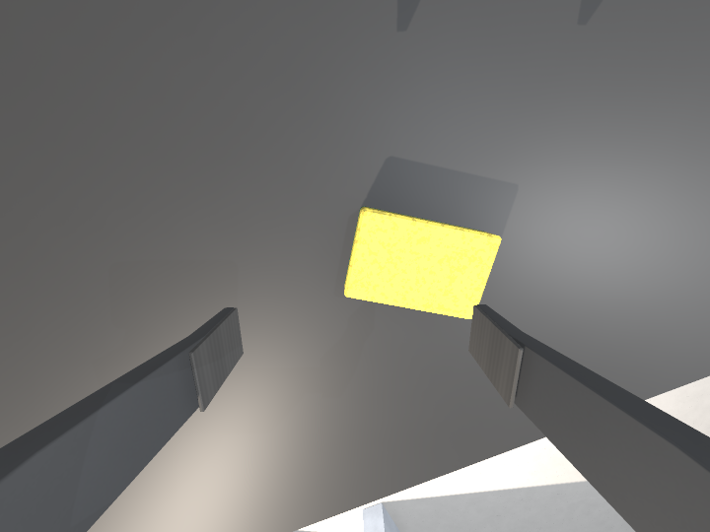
the sponge at pixel (419, 263) separation from fingertips: 104 millimeters
fingertips nearer the surface at (106, 230) or the surface at (245, 521): the surface at (106, 230)
L/R of the surface at (237, 521) w.r.t. gripper: left
the surface at (237, 521) forward distance from tips along the gripper's pointing direction: 115 millimeters
up-down alignment to the surface at (237, 521), tool frame: 313 millimeters down
